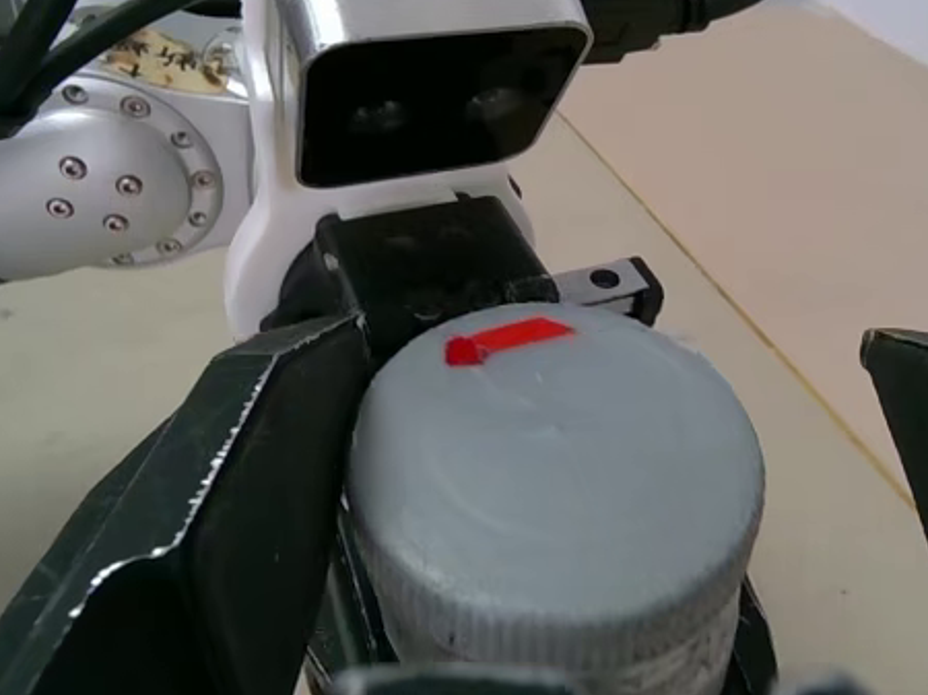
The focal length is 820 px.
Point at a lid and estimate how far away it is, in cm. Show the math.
Pixel: (551, 471)
Edge pixels: (352, 469), (761, 502)
Size in pixels = √((761 − 352)² + (502 − 469)²) = 410 px
True size ≈ 4.3 cm
Distance from the camera = focal length × true size / size in pixels = 820 × 4.3 / 410 = 8.6 cm
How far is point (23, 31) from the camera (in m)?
0.126
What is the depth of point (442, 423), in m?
0.089
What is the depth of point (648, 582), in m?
0.075
